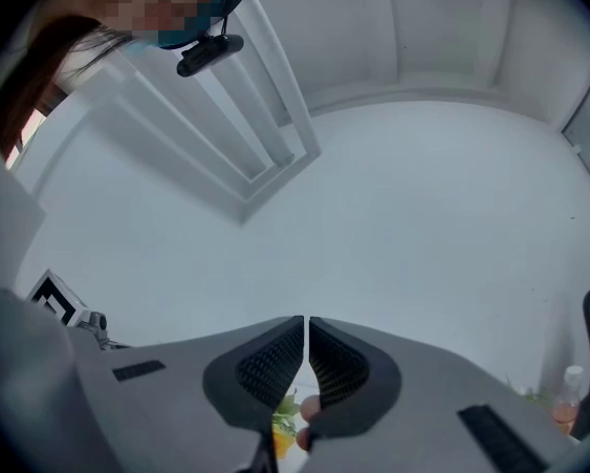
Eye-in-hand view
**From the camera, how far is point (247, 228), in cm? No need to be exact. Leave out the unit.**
98

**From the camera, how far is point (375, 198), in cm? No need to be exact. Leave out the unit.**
71

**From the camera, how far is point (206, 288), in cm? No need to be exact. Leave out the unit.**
71

